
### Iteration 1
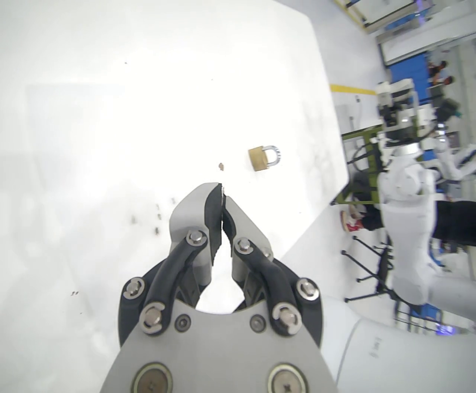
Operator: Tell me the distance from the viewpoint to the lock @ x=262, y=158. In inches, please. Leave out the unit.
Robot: 13.1
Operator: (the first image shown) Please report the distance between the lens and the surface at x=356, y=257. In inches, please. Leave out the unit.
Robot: 98.9
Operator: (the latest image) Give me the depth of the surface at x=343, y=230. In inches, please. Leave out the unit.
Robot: 89.6

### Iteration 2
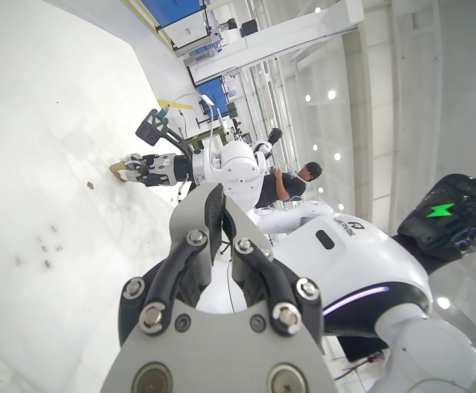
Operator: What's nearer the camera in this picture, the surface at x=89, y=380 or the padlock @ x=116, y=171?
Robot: surface at x=89, y=380
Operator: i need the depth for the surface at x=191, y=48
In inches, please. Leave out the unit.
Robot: 169.5

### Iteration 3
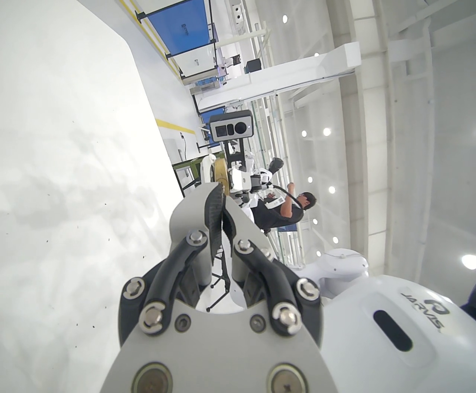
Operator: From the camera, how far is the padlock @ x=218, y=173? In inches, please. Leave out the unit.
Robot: 6.6
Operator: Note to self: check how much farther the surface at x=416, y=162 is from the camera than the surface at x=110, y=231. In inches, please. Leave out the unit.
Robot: 94.5
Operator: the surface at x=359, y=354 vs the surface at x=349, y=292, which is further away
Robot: surface at x=349, y=292

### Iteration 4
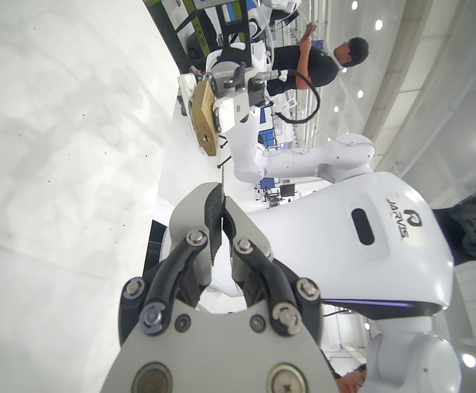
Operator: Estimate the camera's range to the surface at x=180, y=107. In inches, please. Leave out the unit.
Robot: 78.1
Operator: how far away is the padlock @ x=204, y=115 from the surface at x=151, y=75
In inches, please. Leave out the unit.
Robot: 17.0
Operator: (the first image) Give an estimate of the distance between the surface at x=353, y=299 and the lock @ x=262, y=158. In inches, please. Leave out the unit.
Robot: 114.6
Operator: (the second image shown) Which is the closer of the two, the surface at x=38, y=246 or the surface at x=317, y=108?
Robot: surface at x=38, y=246
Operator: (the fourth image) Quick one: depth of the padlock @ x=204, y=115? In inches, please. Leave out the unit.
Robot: 4.4
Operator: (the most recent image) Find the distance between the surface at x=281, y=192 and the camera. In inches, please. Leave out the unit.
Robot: 187.5
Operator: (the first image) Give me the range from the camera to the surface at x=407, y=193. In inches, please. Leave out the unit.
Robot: 15.6
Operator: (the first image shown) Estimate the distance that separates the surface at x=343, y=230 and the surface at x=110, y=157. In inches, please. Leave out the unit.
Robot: 106.9
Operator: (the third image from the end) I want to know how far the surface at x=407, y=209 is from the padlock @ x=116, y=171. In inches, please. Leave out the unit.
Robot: 192.7
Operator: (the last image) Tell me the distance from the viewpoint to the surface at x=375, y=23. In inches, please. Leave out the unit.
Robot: 123.4
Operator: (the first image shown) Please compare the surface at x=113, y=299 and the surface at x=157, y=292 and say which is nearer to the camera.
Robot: surface at x=157, y=292
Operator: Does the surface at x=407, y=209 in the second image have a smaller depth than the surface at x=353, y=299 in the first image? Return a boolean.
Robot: False
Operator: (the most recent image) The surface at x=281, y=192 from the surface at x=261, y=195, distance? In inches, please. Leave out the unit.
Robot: 23.0
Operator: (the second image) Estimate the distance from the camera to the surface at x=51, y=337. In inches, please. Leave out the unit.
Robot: 7.0
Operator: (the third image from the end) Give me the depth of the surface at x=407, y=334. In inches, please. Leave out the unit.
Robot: 10.6
